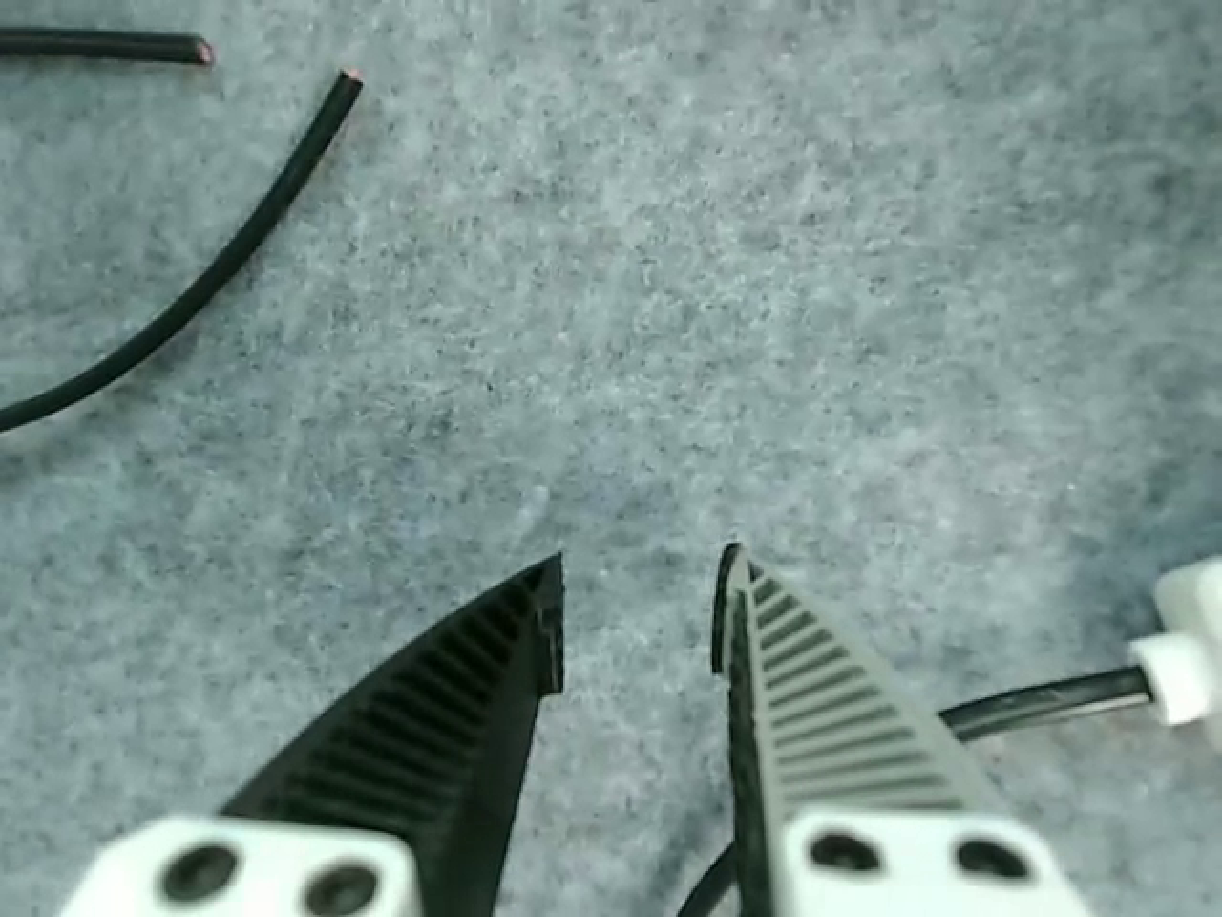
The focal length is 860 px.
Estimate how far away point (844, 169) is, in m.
0.128
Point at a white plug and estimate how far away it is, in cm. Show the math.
Position in the image: (1180, 660)
Endpoints: (1176, 570), (1176, 725)
Size in the image = 725 - 570 = 155 px
True size: about 2.1 cm
Distance from the camera = focal length * true size / size in the image = 860 * 2.1 / 155 = 11.7 cm
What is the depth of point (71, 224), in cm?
14.4
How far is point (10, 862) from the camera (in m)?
0.155
